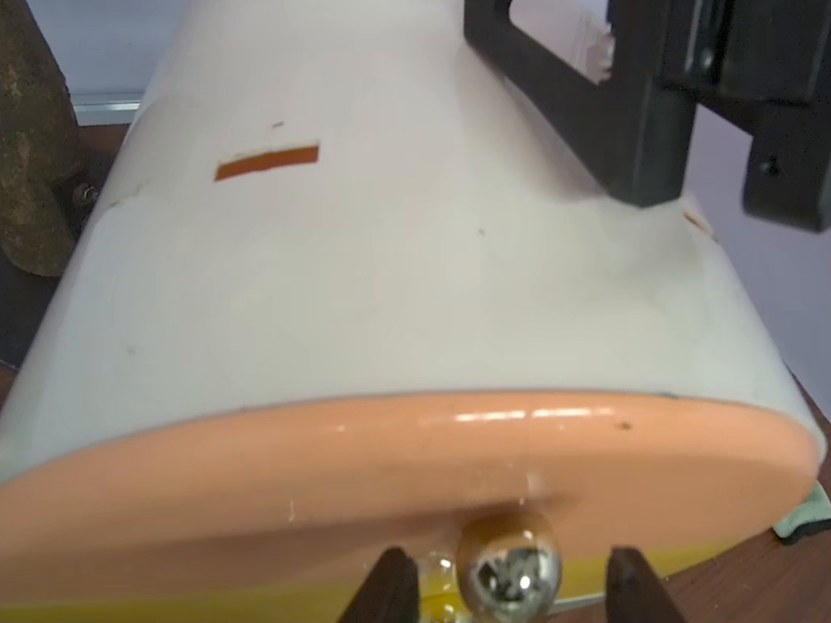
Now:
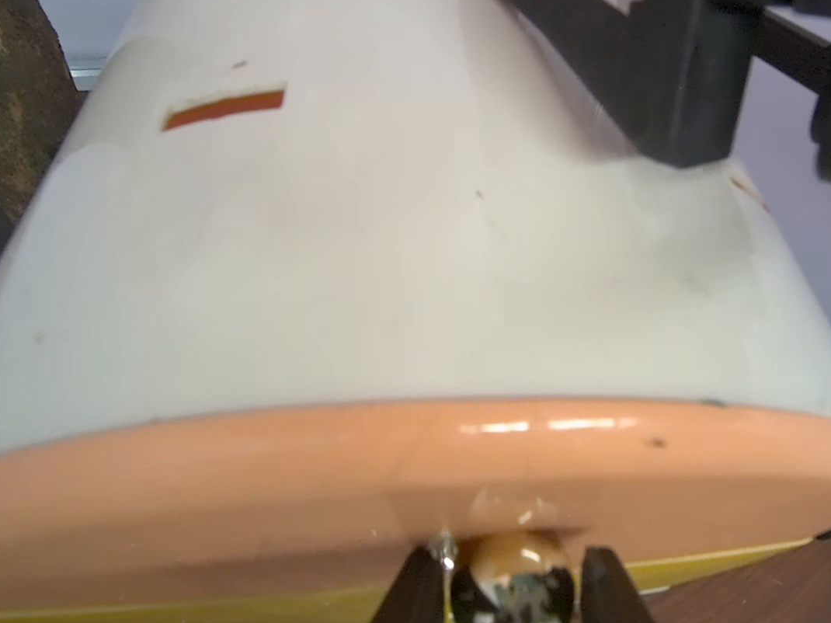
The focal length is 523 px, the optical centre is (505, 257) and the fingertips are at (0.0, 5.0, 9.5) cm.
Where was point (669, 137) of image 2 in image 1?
[632, 185]
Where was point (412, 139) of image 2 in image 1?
[418, 173]
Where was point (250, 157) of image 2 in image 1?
[286, 199]
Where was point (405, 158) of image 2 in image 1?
[412, 188]
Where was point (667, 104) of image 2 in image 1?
[629, 159]
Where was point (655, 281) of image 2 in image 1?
[620, 296]
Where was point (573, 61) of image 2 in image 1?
[552, 119]
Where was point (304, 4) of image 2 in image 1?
[325, 63]
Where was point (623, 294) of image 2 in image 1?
[594, 306]
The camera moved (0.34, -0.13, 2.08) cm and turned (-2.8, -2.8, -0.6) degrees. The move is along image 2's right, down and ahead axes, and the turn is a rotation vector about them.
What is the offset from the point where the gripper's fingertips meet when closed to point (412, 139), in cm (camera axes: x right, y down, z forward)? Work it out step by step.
Match in image 1: (418, 173)
Lens distortion: small
Corrected for the turn = (418, 173) rotated by (2.8, 2.8, 0.6) degrees = (444, 146)
Parallax in x = 444 − 412 = 32 px
Pixels from centre = 444 − 505 = -61 px
Depth = (focal length × move right − pixels from centre × move ahead) / parallax = (523 × 0.34 − (-61) × 2.08) / 32 = (177.82 − (-126.88)) / 32 = 304.7 / 32 = 9.5 cm
Right of the camera = (x − centre x) × depth / focal length = (412 − 505) × 9.5 / 523 = -1.7 cm
Down from the camera = (y − centre y) × depth / focal length = (139 − 257) × 9.5 / 523 = -2.1 cm
Offset = (right, down, depth) − fingertips = (-1.7, -2.1, 9.5) − (0.0, 5.0, 9.5) = (-1.7, -7.1, 0.0) cm
Would the fingertips close on that exact spot? no
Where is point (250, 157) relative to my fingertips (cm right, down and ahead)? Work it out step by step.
Match in image 1: (286, 199)
Lens distortion: small
Corrected for the turn = (286, 199) rotated by (2.8, 2.8, 0.6) degrees = (315, 172)
Parallax in x = 315 − 250 = 65 px
Pixels from centre = 315 − 505 = -190 px
Depth = (focal length × move right − pixels from centre × move ahead) / parallax = (523 × 0.34 − (-190) × 2.08) / 65 = (177.82 − (-395.2)) / 65 = 573.02 / 65 = 8.8 cm
Right of the camera = (x − centre x) × depth / focal length = (250 − 505) × 8.8 / 523 = -4.3 cm
Down from the camera = (y − centre y) × depth / focal length = (157 − 257) × 8.8 / 523 = -1.7 cm
Offset = (right, down, depth) − fingertips = (-4.3, -1.7, 8.8) − (0.0, 5.0, 9.5) = (-4.3, -6.7, -0.7) cm
Would the fingertips close on that exact spot? no
